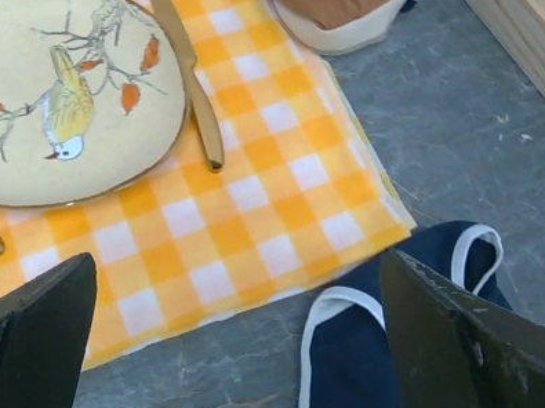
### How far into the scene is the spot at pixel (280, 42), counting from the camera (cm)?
Approx. 45.6cm

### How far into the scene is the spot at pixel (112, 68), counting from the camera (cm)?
Approx. 41.3cm

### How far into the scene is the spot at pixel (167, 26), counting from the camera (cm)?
Approx. 44.2cm

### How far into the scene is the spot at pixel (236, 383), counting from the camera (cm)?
Approx. 34.3cm

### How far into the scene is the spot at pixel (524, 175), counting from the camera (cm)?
Approx. 44.5cm

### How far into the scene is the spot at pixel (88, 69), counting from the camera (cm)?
Approx. 41.0cm

